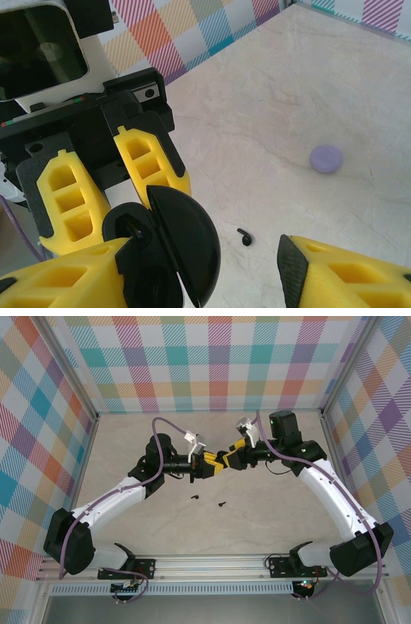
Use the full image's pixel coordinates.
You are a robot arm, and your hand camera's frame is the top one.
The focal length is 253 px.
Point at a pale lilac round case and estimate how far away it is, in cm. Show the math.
Location: (327, 159)
Edges: (309, 159), (342, 159)
Size in the image = 342 - 309 = 33 px
True size ≈ 5.1 cm
Distance = focal length * true size / size in the image = 253 * 5.1 / 33 = 39.1 cm
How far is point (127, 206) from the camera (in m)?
0.101
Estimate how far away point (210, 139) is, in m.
0.545
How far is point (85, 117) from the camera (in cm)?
13.1
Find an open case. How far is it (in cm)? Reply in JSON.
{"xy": [174, 251], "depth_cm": 9.6}
